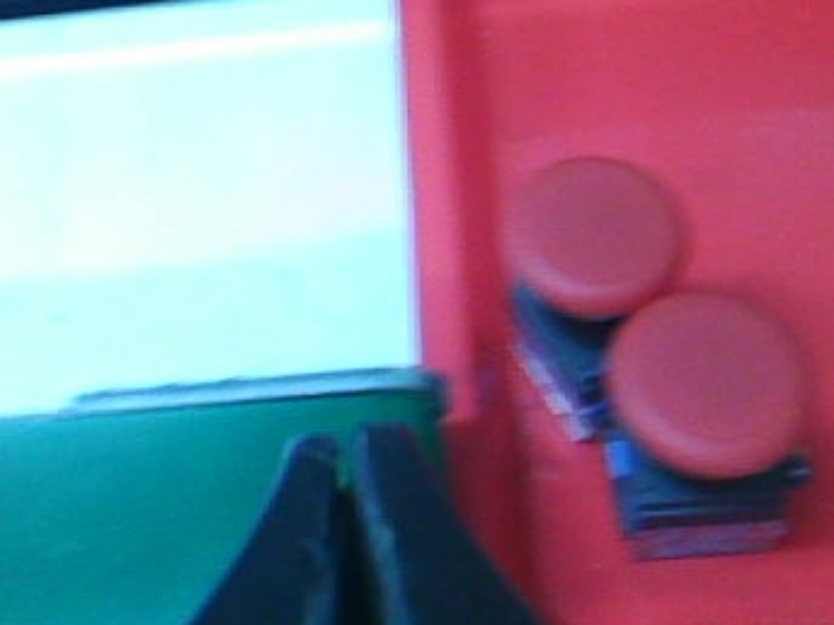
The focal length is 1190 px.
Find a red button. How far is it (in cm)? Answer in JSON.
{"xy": [706, 374], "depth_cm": 23.1}
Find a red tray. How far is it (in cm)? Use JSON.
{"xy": [777, 15], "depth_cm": 36.4}
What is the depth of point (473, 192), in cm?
33.2
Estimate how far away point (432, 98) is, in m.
0.333
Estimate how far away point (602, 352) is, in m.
0.269
